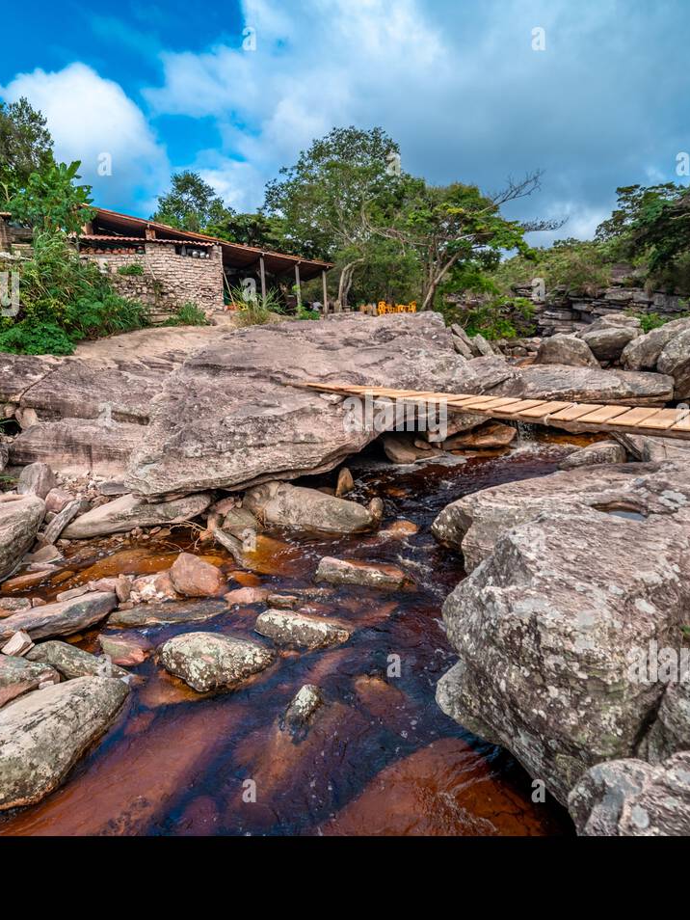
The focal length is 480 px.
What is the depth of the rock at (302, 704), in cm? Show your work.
Opposite edges: (317, 686), (286, 729)
True size ≈ 37.0 cm
Size in the image = √((317 − 286)² + (729 − 686)²) = 53 px
Depth = focal length × true size ÷ size in the image = 480 × 37.0 ÷ 53 = 335.1 cm
